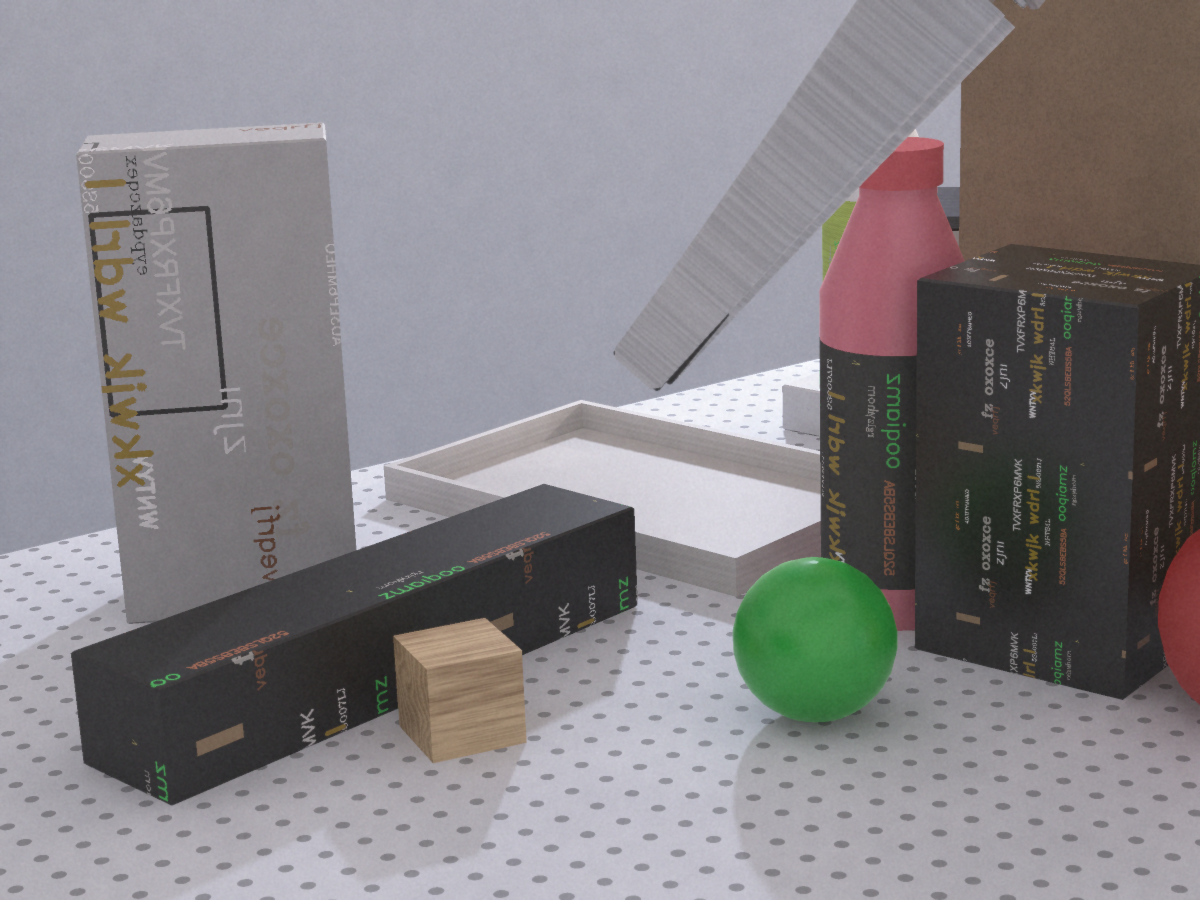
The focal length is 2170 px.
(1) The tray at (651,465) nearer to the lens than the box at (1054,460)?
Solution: No
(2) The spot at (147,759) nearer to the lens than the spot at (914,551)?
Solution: Yes
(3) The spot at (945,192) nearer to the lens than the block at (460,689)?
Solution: No
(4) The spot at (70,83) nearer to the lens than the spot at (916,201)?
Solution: No
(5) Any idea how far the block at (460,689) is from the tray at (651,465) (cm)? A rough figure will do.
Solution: Estimated: 29 centimetres.
